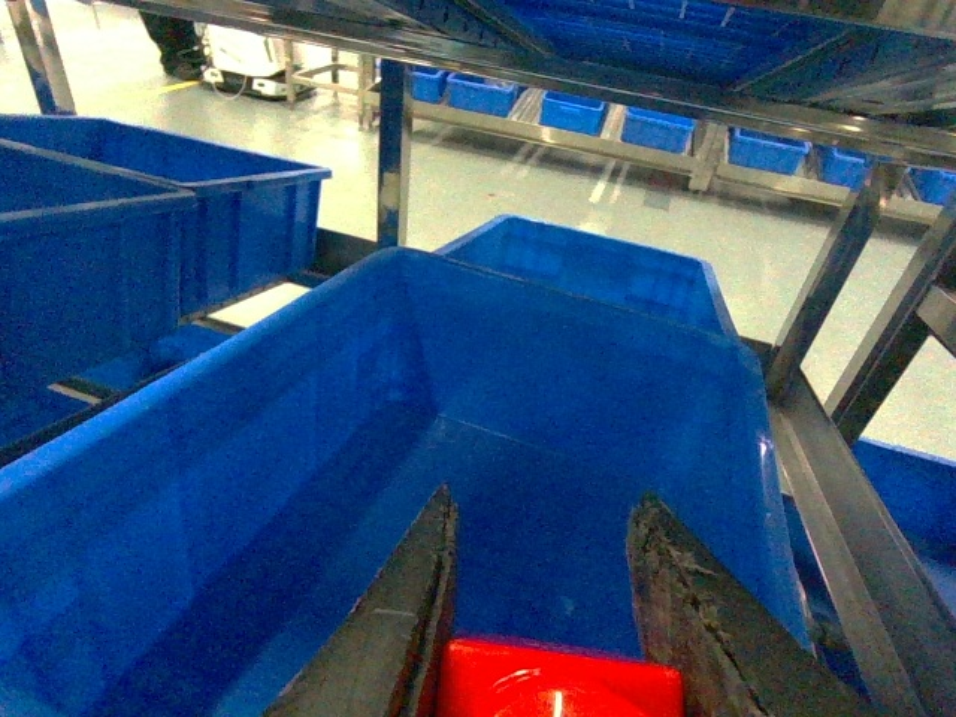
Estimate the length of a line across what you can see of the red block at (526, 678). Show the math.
Physical size ≈ 3.2 cm
Opposite edges: (441, 678), (681, 678)
Apparent size = 681 − 441 = 240 px
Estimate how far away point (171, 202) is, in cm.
64.7
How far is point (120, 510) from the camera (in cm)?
29.1
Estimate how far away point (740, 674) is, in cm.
6.4
